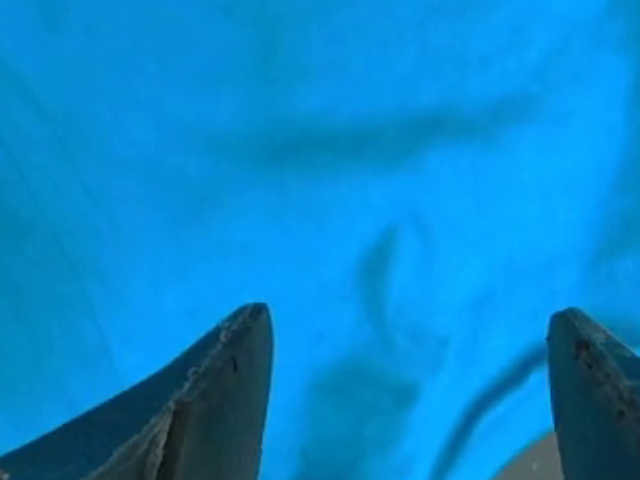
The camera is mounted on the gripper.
depth from camera for the spot at 124,280
About 0.272 meters.
Report the depth value at the spot at 420,332.
About 0.311 meters.
is the camera less than 0.1 meters away from the spot at 357,26
(Y/N)
N.
Estimate the camera's range to the spot at 536,395.
About 0.331 meters.
